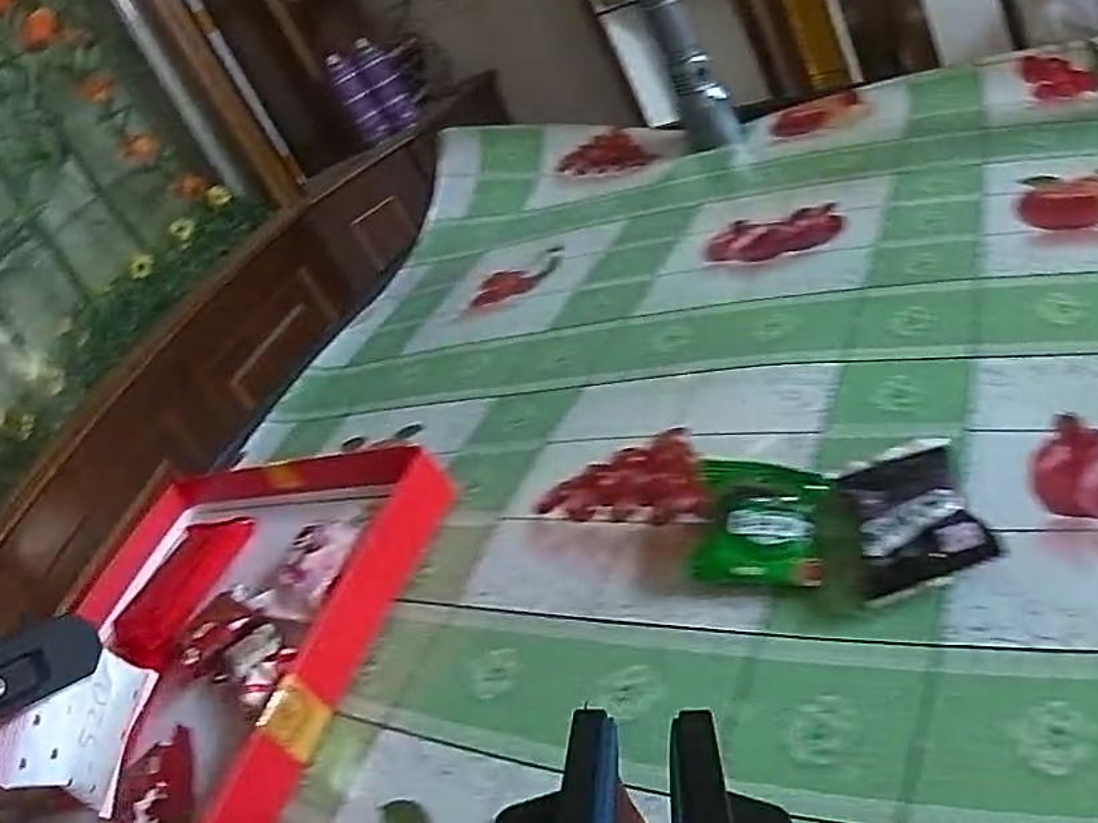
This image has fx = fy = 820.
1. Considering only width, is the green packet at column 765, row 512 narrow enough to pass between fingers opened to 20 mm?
No
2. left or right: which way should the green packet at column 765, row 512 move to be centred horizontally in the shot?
Left
